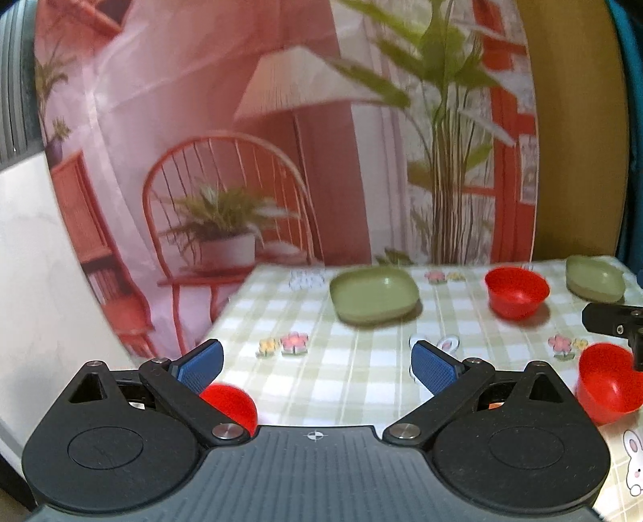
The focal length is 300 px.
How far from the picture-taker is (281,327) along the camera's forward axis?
1.584ft

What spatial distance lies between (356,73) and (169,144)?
402 millimetres

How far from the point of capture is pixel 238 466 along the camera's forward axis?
0.149ft

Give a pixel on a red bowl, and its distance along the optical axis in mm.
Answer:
(517, 291), 425 mm

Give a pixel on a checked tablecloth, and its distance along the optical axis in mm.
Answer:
(362,374), 369 mm

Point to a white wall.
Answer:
(32, 261)

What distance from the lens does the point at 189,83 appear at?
1.520ft

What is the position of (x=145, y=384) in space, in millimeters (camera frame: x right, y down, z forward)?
(-54, 38, 75)

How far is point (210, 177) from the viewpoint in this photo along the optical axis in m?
0.580

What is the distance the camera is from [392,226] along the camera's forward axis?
619 mm

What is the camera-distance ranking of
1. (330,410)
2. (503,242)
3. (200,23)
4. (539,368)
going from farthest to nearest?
1. (503,242)
2. (200,23)
3. (330,410)
4. (539,368)

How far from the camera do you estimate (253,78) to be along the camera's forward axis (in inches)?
18.22

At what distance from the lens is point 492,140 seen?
0.465 meters

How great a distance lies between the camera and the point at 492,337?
1.230 ft

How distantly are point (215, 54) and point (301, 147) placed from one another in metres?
0.263

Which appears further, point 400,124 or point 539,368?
point 400,124

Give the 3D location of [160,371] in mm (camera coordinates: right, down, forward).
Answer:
(-51, 35, 80)

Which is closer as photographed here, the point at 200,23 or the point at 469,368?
the point at 469,368

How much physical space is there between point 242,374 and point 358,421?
0.590ft

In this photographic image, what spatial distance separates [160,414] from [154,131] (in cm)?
63.6
